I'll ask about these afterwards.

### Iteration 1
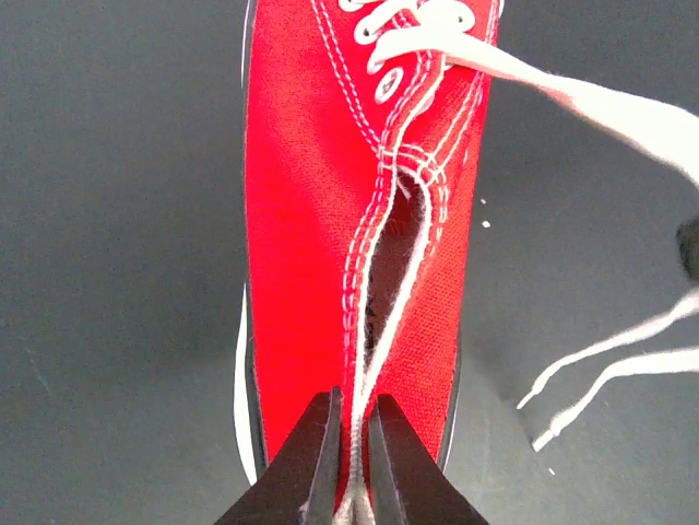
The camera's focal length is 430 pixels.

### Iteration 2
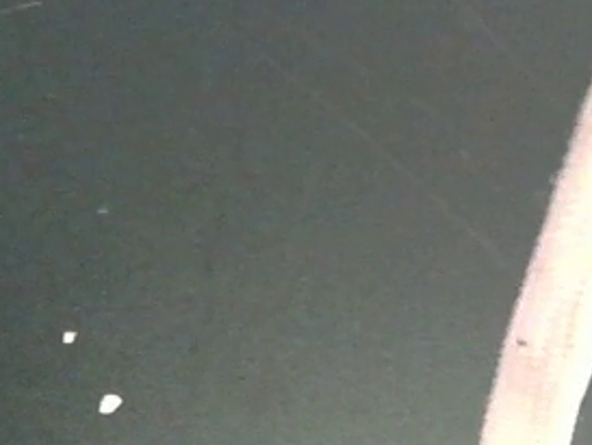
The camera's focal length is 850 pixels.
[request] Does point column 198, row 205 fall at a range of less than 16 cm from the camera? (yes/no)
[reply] no
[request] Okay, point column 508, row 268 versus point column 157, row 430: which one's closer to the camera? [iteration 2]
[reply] point column 157, row 430
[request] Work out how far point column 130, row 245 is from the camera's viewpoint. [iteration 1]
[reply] 27 cm
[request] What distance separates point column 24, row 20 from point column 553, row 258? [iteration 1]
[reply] 41 cm
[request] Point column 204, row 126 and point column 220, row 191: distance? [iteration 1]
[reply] 5 cm
